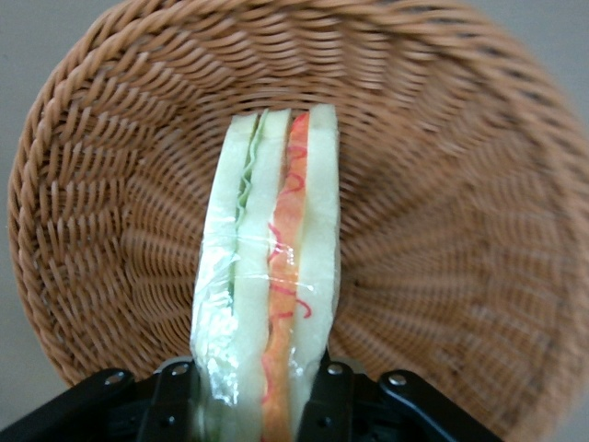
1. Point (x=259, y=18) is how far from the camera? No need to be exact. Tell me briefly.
The camera is 149 millimeters from point (x=259, y=18).
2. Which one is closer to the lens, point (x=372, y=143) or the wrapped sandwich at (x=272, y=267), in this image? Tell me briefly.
The wrapped sandwich at (x=272, y=267), it seems.
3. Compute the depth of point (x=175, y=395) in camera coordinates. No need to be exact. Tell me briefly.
About 103 millimeters from the camera.
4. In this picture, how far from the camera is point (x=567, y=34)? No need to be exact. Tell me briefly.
Its depth is about 168 millimeters.
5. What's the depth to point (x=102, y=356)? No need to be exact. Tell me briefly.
The depth is 223 millimeters.
